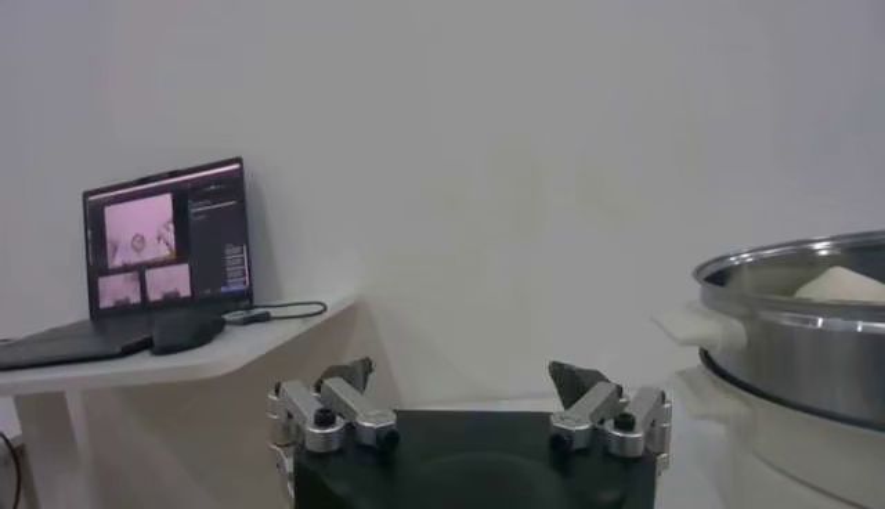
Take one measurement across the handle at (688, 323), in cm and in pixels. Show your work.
Real size ≈ 7.4 cm
Edge pixels: (653, 317), (744, 333)
Size in the image = √((744 - 653)² + (333 - 317)²) = 92 px
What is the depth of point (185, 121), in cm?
82.8
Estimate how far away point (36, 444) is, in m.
0.78
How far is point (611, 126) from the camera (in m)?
0.66
